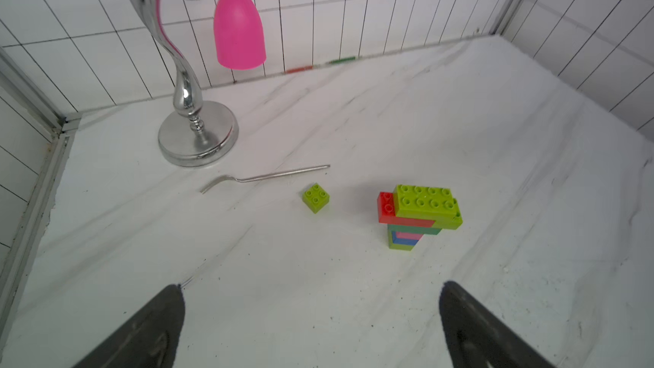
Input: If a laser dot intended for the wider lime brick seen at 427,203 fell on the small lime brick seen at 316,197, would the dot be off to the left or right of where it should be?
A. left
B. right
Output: A
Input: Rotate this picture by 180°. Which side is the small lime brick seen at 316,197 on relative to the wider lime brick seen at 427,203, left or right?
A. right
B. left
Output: A
